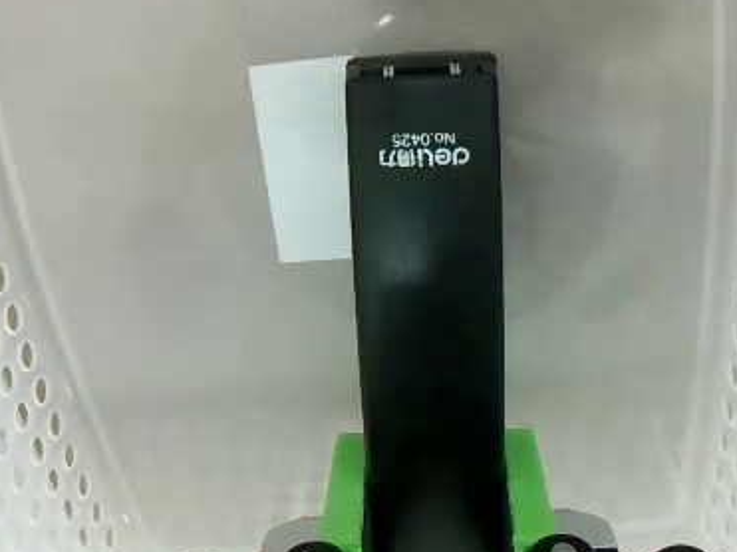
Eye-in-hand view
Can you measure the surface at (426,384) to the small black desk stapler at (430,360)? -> 0.5 cm
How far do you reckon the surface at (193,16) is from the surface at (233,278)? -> 6.6 cm
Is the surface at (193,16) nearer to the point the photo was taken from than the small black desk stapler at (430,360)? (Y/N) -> N
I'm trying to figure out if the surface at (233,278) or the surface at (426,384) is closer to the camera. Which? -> the surface at (426,384)
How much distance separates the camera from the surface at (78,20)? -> 15.4 cm
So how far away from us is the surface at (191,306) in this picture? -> 18.5 cm
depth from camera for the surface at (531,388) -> 19.0 cm
